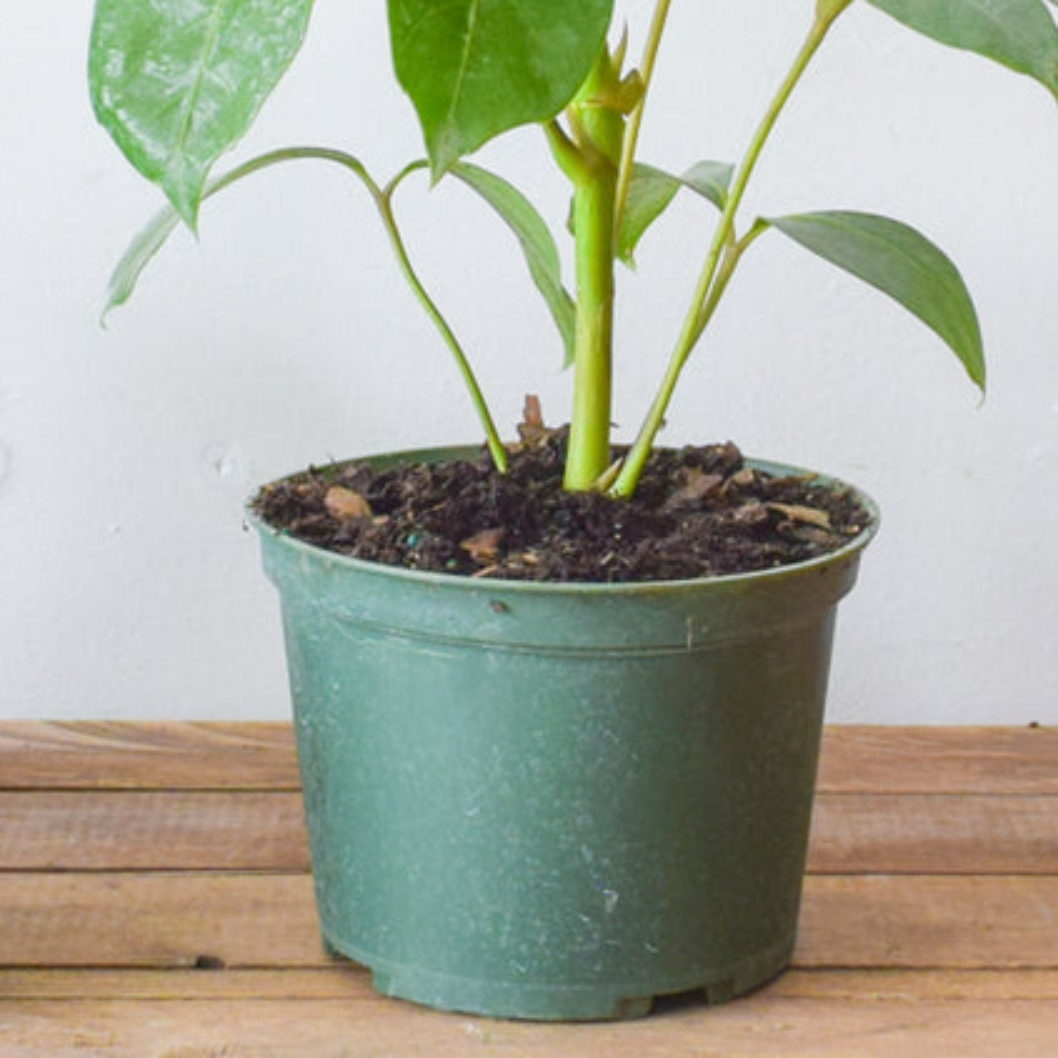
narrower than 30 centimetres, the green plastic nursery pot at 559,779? Yes.
